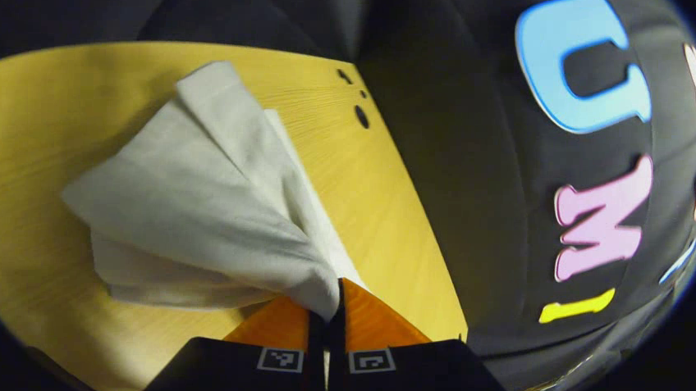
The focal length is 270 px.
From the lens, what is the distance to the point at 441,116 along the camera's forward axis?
20.72 inches

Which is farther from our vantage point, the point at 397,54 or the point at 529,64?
the point at 397,54

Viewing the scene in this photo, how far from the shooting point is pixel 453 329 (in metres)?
0.65

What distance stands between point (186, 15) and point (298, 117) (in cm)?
42.2

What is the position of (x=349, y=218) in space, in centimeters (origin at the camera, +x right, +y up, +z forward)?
(0.2, -3.4, 33.7)

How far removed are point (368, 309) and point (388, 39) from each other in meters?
0.61

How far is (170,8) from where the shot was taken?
1.005ft

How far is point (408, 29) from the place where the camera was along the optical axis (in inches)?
17.71

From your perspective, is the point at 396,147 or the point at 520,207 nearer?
the point at 520,207

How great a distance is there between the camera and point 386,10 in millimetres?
445

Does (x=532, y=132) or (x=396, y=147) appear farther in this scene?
(x=396, y=147)

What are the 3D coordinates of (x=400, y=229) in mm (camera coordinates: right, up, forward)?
(99, -76, 490)

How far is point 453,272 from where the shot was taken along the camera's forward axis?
28.99 inches

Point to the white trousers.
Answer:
(198, 190)

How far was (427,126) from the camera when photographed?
0.56 m

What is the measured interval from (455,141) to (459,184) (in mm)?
121

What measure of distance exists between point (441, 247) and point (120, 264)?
751 millimetres

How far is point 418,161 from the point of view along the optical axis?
62.6 centimetres
